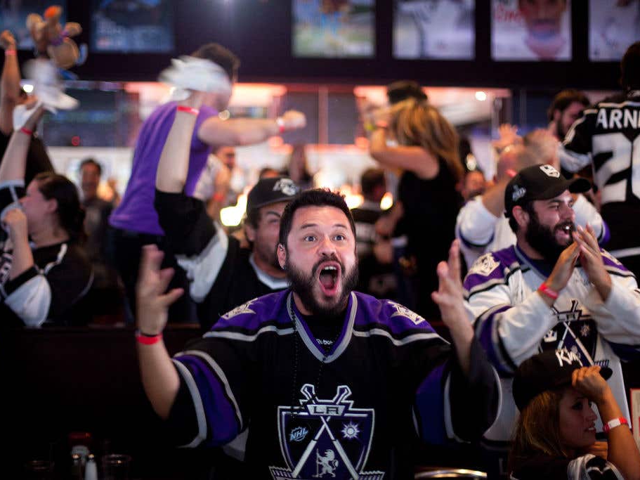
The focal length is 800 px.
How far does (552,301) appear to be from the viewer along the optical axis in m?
3.09

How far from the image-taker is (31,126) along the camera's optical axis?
441 cm

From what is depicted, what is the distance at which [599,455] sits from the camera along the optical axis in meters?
3.11

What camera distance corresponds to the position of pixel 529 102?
878 centimetres

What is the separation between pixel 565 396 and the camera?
3.06m

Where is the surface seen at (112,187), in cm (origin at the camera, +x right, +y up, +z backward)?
(-227, 57, -875)

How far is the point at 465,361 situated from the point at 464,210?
2.17 m

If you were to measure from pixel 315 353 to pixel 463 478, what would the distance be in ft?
5.22

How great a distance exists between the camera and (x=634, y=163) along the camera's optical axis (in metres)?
3.96

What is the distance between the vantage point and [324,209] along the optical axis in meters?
2.58

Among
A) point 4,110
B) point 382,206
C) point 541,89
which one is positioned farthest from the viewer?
point 541,89

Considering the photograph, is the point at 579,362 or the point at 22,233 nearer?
the point at 579,362

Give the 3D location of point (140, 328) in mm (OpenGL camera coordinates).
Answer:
(-479, -237, -2143)

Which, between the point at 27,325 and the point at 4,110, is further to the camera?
the point at 4,110

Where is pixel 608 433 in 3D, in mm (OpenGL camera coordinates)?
(1037, -698, -2915)

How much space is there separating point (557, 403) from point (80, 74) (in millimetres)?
6731

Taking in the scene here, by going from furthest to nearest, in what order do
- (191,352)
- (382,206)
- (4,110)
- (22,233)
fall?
(382,206) → (4,110) → (22,233) → (191,352)

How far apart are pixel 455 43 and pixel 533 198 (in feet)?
18.1

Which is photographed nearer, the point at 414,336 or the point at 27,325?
the point at 414,336

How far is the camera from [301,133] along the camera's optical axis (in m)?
9.04

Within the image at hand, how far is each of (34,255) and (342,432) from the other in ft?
8.06

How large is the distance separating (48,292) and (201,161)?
1014 mm

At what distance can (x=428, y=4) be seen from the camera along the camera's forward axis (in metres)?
8.59
